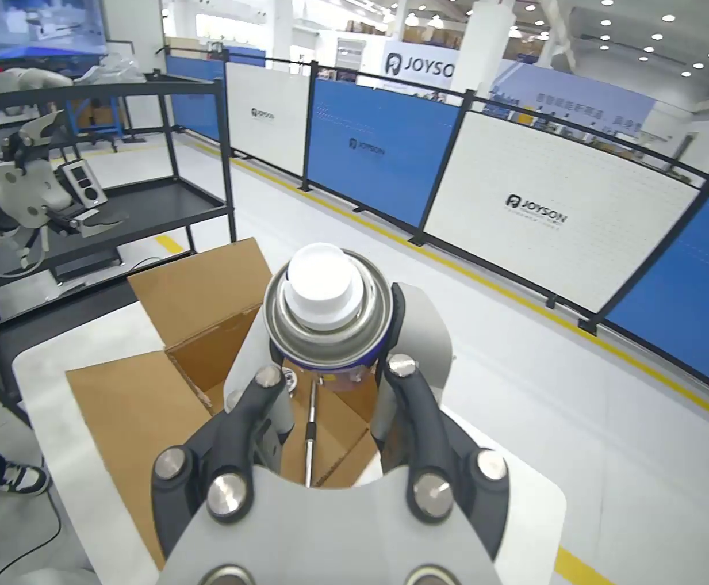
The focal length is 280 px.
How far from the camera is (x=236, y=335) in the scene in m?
0.50

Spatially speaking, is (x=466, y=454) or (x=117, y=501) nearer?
(x=466, y=454)

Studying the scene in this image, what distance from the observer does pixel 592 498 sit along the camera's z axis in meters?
1.09

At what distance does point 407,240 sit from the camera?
7.877ft

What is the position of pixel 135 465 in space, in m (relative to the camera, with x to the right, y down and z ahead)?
(-0.215, 0.170, 0.254)

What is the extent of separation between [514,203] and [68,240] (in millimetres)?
2206

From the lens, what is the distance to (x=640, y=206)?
1.56 metres

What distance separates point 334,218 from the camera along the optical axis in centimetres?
242.7

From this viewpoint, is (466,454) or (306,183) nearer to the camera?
(466,454)

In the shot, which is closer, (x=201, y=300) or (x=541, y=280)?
(x=201, y=300)

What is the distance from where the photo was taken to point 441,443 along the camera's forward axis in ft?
0.22

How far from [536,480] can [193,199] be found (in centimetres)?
111.7

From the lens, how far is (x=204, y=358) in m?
0.46

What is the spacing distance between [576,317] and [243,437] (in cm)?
258.8

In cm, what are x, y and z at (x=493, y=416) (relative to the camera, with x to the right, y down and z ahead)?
(64.3, 58.9, 130.5)

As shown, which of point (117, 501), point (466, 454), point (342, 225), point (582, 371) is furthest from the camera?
point (342, 225)

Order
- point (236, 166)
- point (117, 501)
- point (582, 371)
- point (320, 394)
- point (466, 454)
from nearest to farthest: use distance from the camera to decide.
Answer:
point (466, 454)
point (117, 501)
point (320, 394)
point (582, 371)
point (236, 166)

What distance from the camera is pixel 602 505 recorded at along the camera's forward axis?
1.08m

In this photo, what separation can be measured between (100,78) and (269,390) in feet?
2.73

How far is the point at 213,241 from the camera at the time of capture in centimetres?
186.4

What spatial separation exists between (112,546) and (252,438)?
501mm

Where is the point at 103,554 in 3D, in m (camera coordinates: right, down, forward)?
(-0.333, 0.349, 0.321)

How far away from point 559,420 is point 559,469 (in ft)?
0.85
